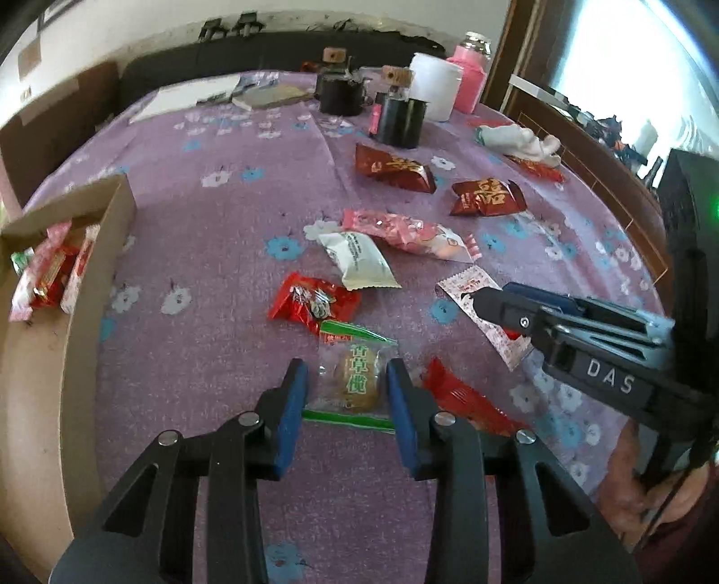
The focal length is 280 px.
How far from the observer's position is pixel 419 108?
0.769ft

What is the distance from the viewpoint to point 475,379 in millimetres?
134

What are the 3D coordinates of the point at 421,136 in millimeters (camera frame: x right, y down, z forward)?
(91, -193, 289)

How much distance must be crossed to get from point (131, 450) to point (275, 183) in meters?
0.206

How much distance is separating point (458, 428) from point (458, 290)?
11.0 cm

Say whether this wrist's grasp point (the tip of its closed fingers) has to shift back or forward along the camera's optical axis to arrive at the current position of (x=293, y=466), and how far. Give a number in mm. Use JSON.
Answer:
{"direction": "back", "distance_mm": 30}

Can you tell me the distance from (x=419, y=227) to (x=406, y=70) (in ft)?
0.641

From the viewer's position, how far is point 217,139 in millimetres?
245

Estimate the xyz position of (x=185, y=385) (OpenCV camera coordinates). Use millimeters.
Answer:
(-77, 43, 112)

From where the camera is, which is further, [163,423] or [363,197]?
[363,197]

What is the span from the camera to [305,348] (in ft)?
0.435

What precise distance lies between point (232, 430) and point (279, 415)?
0.054 feet

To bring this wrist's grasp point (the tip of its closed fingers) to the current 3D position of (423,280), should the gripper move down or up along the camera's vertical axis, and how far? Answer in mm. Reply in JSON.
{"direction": "up", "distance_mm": 44}

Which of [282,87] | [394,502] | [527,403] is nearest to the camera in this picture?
[394,502]

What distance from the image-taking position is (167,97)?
34.8 centimetres

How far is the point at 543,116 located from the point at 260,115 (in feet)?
3.848

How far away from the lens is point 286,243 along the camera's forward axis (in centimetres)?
17.0

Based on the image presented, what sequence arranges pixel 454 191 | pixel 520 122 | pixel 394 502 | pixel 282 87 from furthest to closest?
1. pixel 520 122
2. pixel 282 87
3. pixel 454 191
4. pixel 394 502

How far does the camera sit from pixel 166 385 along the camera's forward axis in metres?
0.109

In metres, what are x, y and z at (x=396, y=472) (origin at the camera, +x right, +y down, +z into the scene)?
(0.022, 0.078, 0.103)

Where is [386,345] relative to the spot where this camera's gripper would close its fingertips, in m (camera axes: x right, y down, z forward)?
(0.020, -0.010, 0.001)

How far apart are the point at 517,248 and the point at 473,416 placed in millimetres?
156

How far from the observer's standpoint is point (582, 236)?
0.240 metres

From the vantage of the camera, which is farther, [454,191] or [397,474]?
[454,191]

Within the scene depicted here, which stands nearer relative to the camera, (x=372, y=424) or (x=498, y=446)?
(x=498, y=446)

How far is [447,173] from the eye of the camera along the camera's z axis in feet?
0.817

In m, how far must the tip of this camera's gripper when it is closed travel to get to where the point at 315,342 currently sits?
0.019
